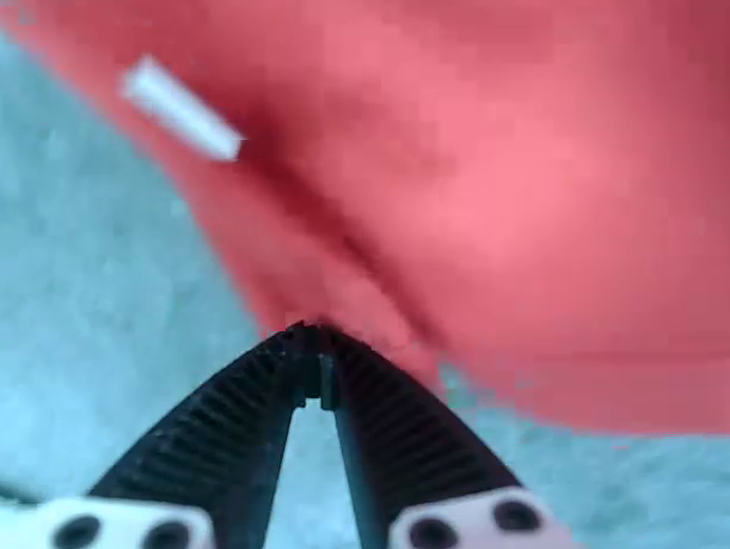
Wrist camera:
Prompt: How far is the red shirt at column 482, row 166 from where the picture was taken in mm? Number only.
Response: 108

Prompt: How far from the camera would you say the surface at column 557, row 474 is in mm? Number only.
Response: 159

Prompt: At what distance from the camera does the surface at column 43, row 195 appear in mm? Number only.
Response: 122

